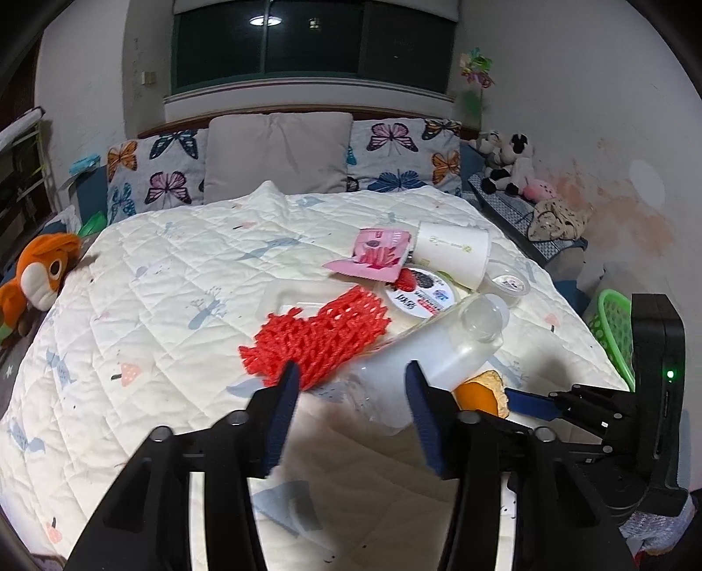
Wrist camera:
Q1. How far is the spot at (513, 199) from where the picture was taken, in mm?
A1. Roughly 1040 mm from the viewpoint.

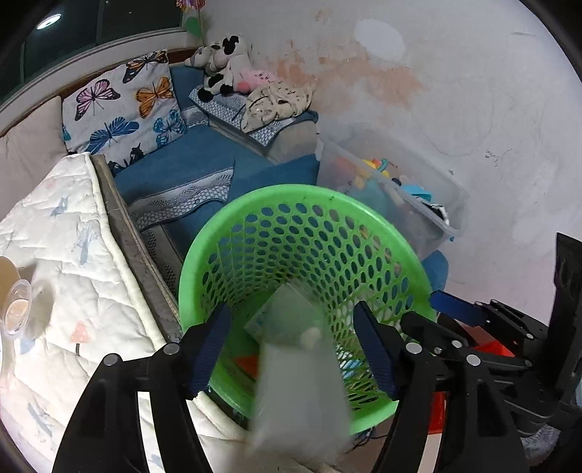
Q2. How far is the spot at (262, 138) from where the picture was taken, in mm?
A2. Roughly 761 mm from the viewpoint.

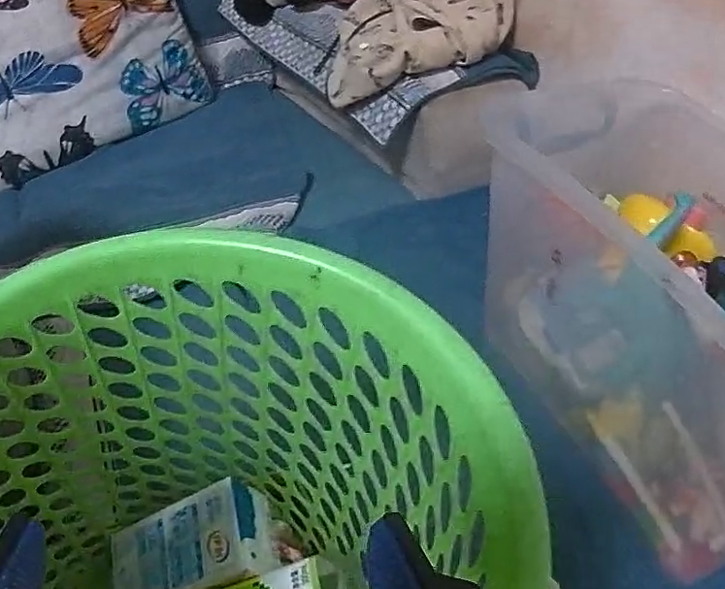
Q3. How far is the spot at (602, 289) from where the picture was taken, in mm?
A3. Roughly 449 mm from the viewpoint.

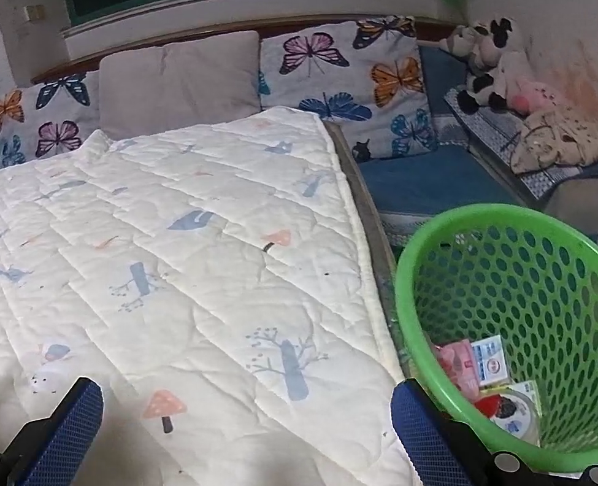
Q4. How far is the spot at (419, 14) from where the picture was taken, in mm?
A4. Roughly 1721 mm from the viewpoint.

